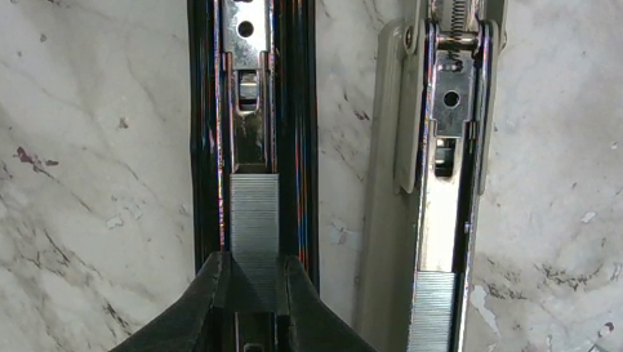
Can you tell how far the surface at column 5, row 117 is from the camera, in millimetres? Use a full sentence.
In this image, the depth of the surface at column 5, row 117 is roughly 177 mm.
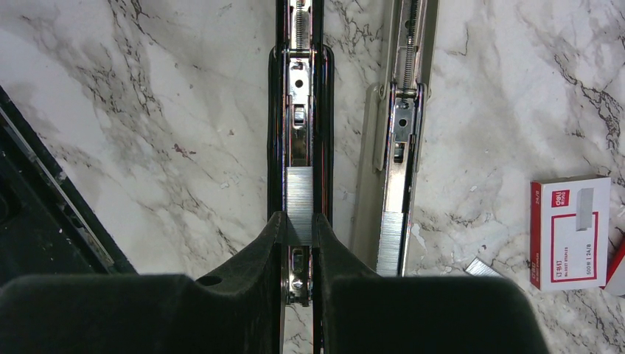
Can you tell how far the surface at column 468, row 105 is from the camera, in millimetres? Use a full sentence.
In this image, the depth of the surface at column 468, row 105 is roughly 188 mm.
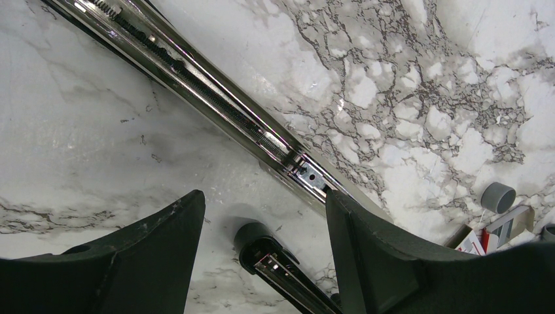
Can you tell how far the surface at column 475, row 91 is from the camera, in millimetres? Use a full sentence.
In this image, the depth of the surface at column 475, row 91 is roughly 248 mm.
